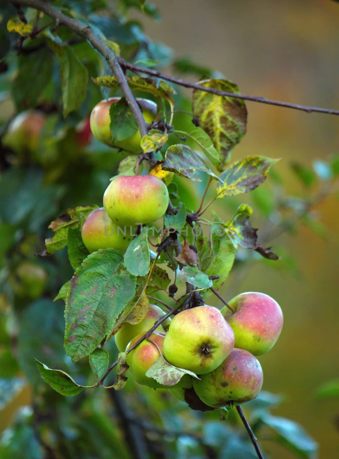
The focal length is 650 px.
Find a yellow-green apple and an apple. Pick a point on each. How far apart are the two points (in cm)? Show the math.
Yellow-green apple: pixel (198, 340), depth ≈ 53.5 cm
Apple: pixel (231, 380), depth ≈ 56.2 cm
Offset across the image ≈ 4.9 cm
Depth offset = 56.2 − 53.5 = 2.7 cm
Straight-line distance = √(offset across the image² + depth offset²) = √(4.9² + 2.7²) = 5.6 cm
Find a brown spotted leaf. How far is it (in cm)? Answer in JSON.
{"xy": [96, 301], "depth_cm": 56.9}
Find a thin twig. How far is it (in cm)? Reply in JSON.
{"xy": [140, 341], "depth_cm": 56.1}
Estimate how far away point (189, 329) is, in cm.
53.7
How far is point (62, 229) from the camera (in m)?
0.636
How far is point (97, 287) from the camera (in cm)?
57.6
